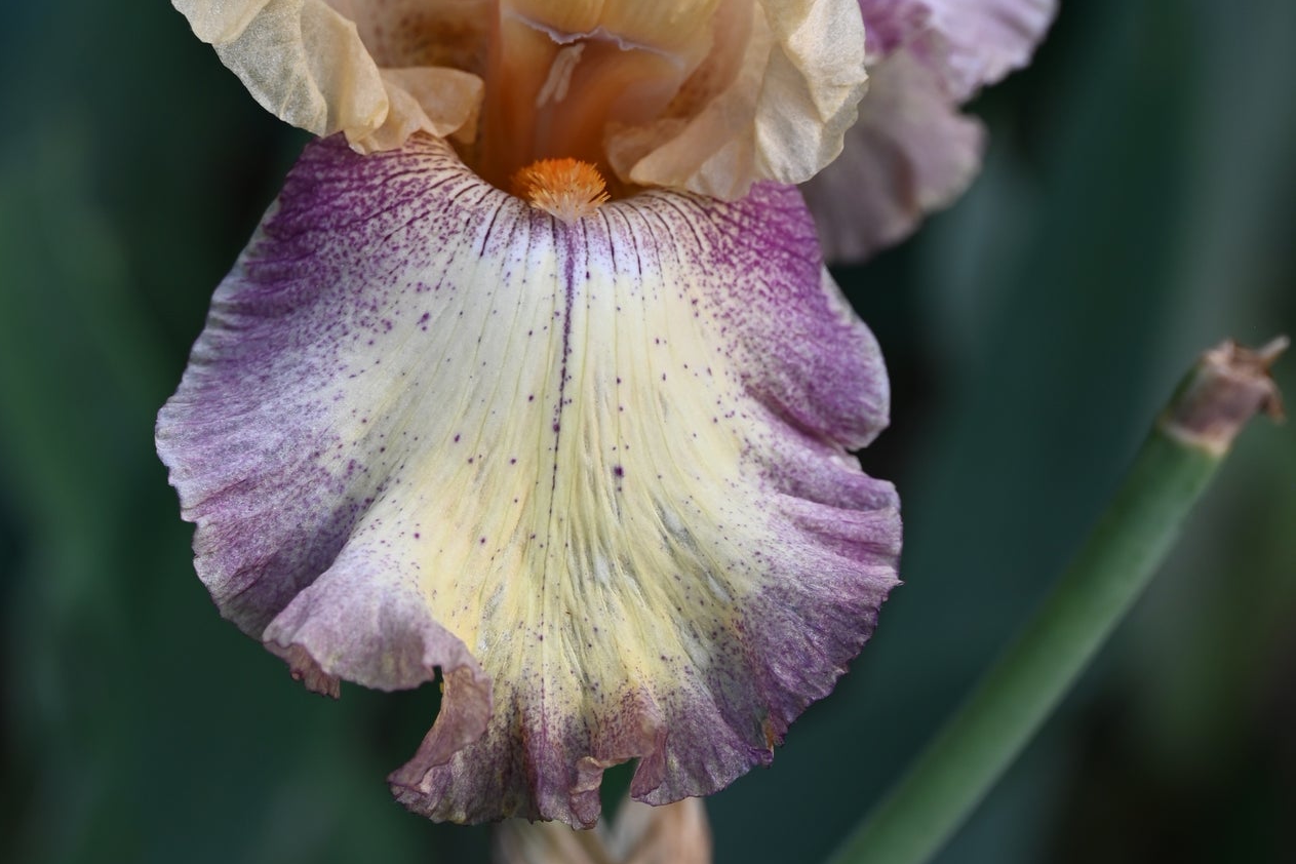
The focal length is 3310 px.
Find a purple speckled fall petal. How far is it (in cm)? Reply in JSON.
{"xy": [539, 471], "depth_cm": 32.1}
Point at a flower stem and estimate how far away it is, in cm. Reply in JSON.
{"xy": [979, 727], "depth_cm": 32.7}
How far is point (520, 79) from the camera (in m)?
0.366
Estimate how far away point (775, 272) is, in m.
0.341
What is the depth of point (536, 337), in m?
0.325
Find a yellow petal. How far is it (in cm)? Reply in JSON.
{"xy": [325, 2], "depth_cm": 34.3}
